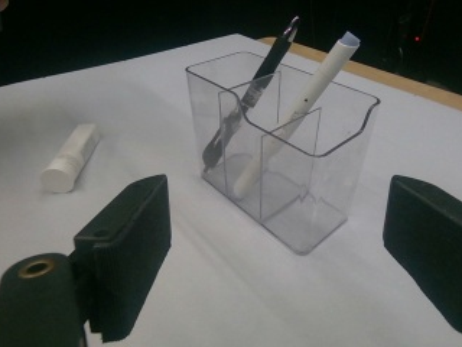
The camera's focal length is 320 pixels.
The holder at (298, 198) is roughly 129 mm across.
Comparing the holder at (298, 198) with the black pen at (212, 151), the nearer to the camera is the holder.
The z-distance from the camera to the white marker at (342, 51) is 192 mm.
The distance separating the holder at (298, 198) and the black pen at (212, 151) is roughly 88 mm.
